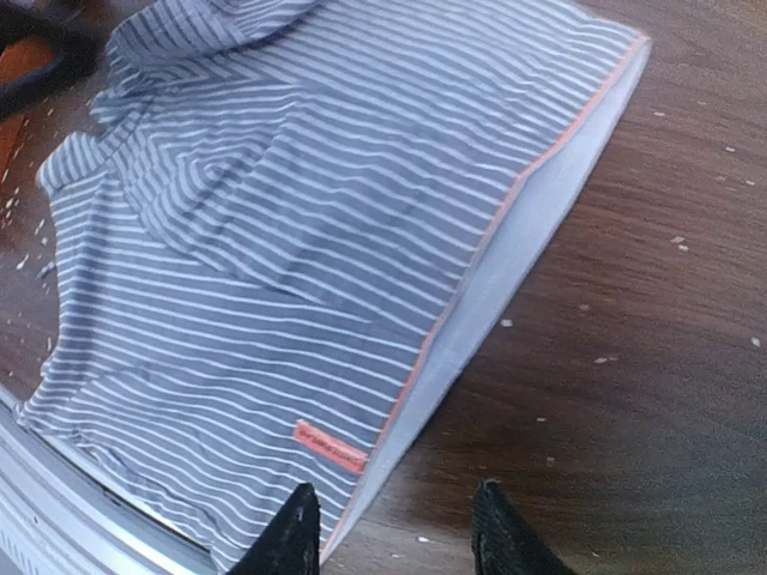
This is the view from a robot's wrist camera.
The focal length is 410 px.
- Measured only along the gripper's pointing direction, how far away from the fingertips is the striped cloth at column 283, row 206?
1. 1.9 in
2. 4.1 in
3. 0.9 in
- 2. 4.1 in
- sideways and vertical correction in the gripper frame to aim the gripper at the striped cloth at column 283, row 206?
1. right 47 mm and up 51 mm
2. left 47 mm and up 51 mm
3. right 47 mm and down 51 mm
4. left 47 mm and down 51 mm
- 2. left 47 mm and up 51 mm
